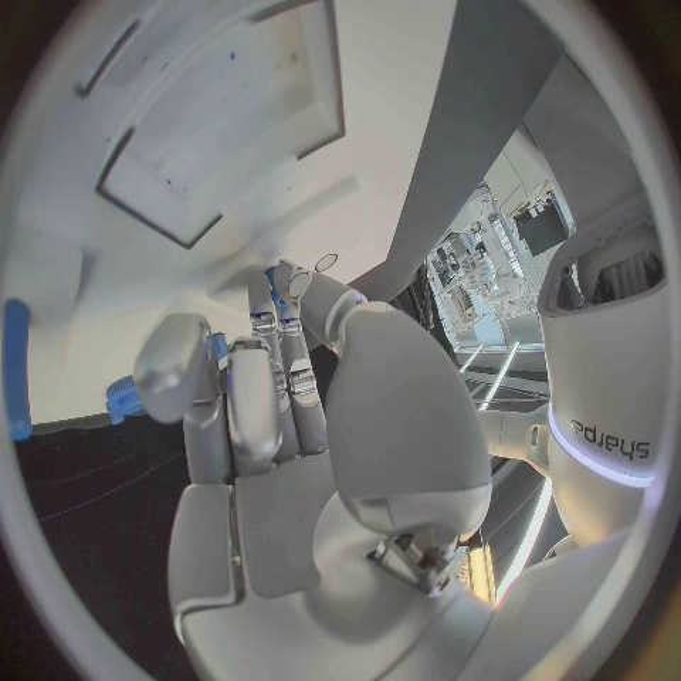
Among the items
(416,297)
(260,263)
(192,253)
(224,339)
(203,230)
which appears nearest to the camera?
(203,230)

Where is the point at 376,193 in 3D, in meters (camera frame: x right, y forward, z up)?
(0.030, 0.117, 0.081)

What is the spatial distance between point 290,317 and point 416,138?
0.410 ft

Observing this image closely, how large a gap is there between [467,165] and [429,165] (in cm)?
6.7

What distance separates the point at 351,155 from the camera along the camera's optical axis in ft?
0.260

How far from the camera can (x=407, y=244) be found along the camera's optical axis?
24.6 centimetres

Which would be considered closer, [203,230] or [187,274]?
[203,230]

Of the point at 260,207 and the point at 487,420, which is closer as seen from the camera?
the point at 260,207

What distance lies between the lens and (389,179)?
10.9 centimetres

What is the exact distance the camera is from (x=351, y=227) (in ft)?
0.458

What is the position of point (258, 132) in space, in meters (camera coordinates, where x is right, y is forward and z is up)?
(-0.021, 0.039, 0.046)

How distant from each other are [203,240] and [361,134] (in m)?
0.086

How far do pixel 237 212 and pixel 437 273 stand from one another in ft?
12.264

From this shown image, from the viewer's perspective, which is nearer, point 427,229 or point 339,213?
point 339,213

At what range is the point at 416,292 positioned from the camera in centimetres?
71.1

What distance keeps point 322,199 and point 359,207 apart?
3.7 cm

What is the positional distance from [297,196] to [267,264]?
47 millimetres

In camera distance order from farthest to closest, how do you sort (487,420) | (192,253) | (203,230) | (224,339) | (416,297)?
(416,297)
(487,420)
(224,339)
(192,253)
(203,230)

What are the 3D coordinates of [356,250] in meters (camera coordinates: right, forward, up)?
(0.023, 0.180, 0.070)

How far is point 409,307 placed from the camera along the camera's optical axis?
2.374ft

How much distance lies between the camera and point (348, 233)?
14.4 centimetres

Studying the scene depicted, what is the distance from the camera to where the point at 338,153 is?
7.5 centimetres

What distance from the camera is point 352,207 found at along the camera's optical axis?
0.390 ft
